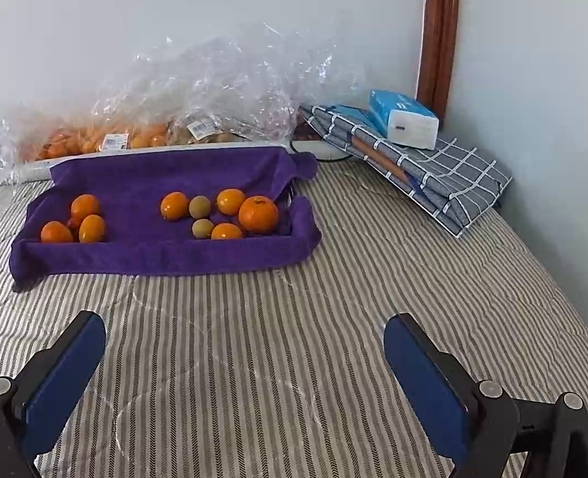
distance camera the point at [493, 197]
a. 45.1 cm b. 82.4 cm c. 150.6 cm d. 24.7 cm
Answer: a
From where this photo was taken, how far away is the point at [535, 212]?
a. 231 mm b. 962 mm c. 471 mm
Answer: c
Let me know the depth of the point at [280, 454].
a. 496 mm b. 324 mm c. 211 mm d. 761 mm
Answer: c
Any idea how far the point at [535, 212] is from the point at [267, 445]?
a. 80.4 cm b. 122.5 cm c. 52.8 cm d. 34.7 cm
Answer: c
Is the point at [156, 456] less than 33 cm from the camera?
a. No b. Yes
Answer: b
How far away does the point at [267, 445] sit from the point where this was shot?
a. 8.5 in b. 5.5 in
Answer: a
